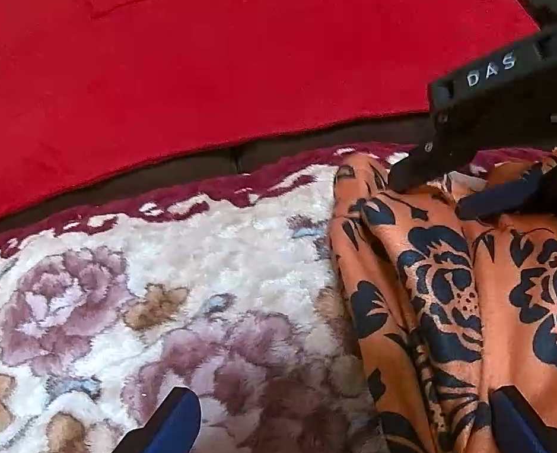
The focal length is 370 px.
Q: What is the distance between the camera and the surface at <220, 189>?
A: The camera is 36 centimeters from the surface at <220, 189>.
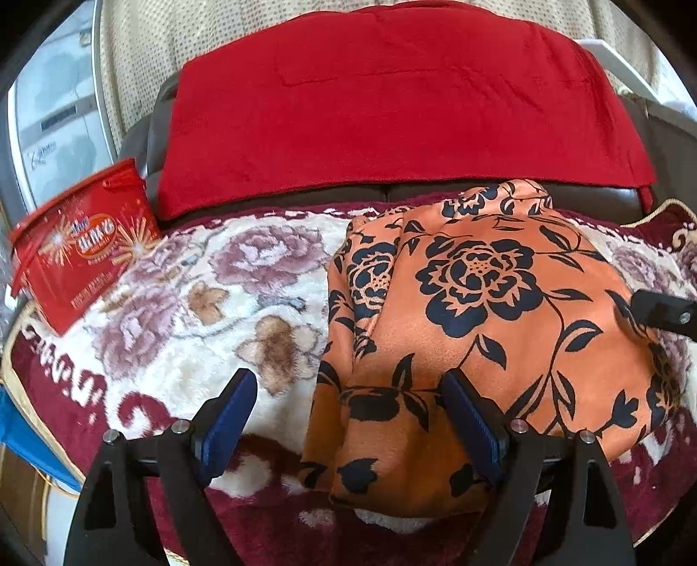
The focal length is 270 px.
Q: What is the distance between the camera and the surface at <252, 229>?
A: The camera is 33 centimeters from the surface at <252, 229>.
